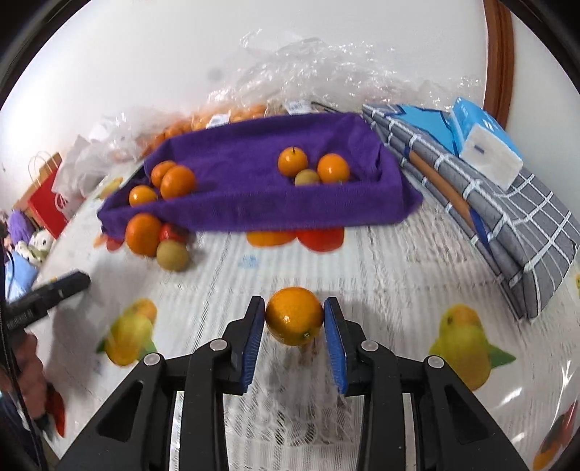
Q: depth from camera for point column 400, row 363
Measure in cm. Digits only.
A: 7.1
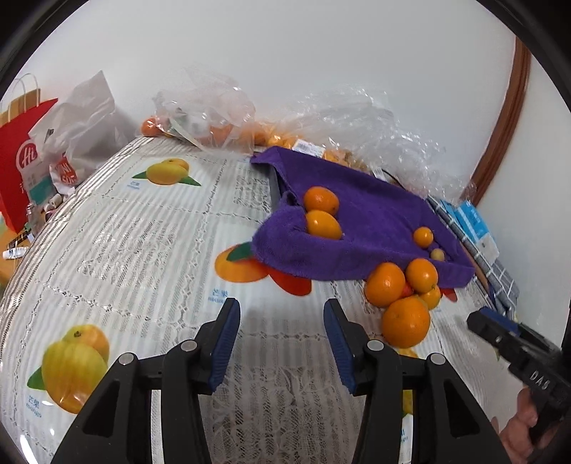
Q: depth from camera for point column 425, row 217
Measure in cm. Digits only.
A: 35.9
